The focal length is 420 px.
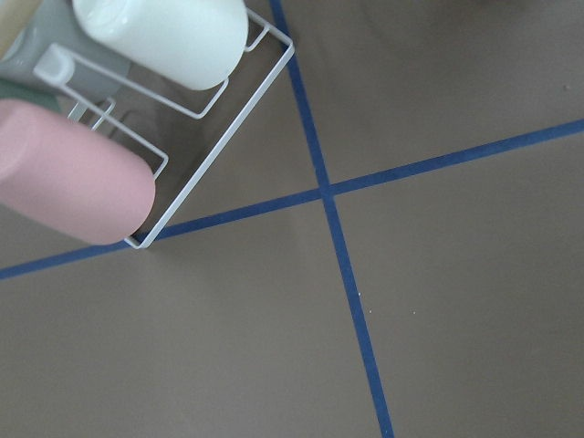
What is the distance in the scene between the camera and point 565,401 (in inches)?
12.96

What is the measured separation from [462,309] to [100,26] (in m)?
0.320

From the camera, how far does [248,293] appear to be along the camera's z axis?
367 millimetres

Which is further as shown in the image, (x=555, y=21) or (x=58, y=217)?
(x=555, y=21)

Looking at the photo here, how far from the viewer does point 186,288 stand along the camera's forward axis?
1.231 ft

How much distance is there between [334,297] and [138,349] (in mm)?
182

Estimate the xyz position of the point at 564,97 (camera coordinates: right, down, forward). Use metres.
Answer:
(0.216, -0.099, 0.336)

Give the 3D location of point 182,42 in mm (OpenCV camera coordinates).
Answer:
(-66, -108, 255)

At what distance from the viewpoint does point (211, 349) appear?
0.370 metres

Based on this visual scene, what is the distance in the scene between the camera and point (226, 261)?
14.60 inches

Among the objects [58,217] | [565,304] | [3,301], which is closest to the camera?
[58,217]

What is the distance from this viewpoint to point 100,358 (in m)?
0.384

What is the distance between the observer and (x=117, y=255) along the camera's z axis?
1.265 ft

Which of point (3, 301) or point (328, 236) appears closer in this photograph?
point (328, 236)

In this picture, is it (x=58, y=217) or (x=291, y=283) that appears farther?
(x=291, y=283)

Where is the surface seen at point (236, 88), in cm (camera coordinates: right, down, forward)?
(-4.9, -11.7, 37.4)

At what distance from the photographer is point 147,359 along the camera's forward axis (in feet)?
1.240

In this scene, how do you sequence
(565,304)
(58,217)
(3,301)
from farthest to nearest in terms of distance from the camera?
(3,301) > (565,304) > (58,217)

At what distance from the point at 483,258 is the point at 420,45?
183 mm

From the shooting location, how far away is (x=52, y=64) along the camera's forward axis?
248 millimetres

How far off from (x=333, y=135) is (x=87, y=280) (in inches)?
10.17

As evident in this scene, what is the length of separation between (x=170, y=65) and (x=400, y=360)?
0.922 feet
